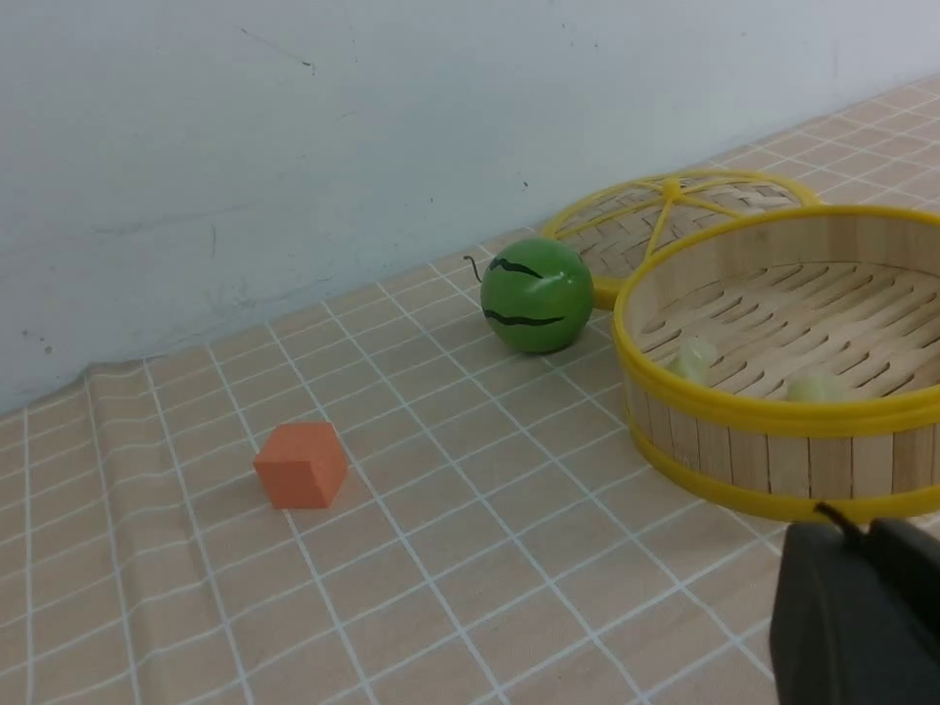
Before the grasp: does the orange cube fit within a 10cm grip aperture? True or false?
True
What's the camera depth reading for the orange cube?
Close to 48.7cm.
